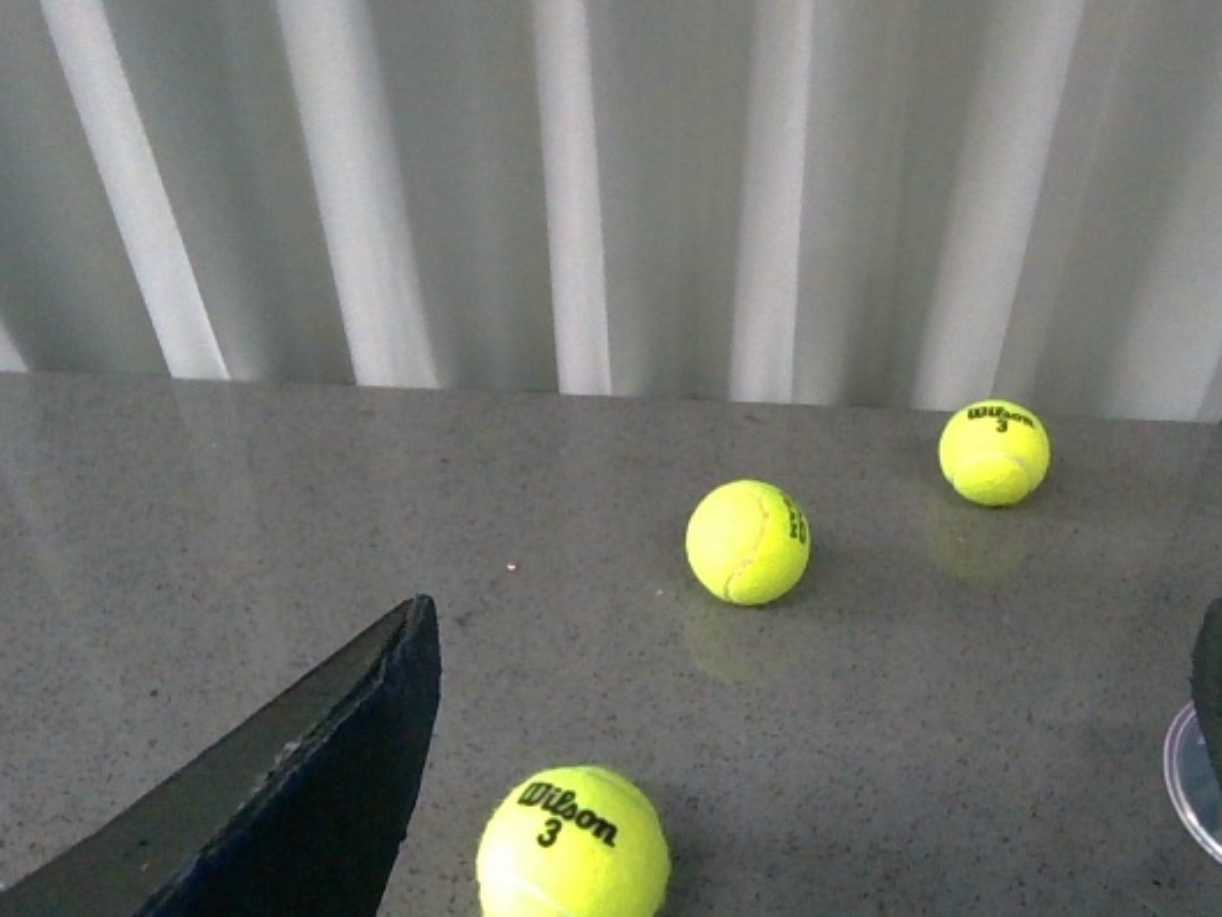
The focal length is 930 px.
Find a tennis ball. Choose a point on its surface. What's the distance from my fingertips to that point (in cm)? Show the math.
Where the fingertips would meet: at (804, 637), depth ≈ 10.2 cm
Tennis ball: at (574, 851), depth ≈ 30.9 cm
Forward = object depth − fingertip depth = 30.9 − 10.2 = 20.7 cm
Right of the fingertips ≈ -5.9 cm
Down from the fingertips ≈ 11.6 cm
Straight-line distance = √(forward² + right² + down²) = √(20.7² + (-5.9)² + 11.6²) = 24.5 cm
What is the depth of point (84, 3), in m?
0.546
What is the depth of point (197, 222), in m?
0.636
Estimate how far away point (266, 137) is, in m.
0.635
